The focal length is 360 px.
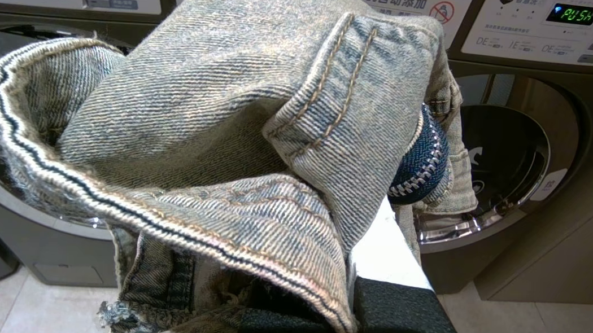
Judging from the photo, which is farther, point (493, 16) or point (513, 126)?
point (513, 126)

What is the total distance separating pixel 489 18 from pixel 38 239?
1.034m

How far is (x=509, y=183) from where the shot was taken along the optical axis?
826mm

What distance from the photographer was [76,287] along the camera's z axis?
3.536ft

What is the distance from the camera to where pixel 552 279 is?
3.867 ft

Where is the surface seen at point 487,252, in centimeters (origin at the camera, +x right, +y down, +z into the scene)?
(52.5, 23.8, 101.5)

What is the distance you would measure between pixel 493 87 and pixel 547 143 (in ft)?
0.736

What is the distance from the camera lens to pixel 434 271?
3.428 feet

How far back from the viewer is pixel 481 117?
0.660 metres

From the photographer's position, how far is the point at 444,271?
106.0 centimetres

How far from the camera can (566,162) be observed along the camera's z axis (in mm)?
769

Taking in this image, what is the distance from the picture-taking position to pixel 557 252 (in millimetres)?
1040

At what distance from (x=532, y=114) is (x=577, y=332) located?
108.2 cm

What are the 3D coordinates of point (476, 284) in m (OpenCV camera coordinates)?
(0.615, 0.403, 1.251)

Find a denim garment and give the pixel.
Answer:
(225, 143)

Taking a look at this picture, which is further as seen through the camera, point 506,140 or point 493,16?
point 506,140

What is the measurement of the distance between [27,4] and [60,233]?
57.1 centimetres

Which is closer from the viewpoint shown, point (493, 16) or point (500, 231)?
point (493, 16)
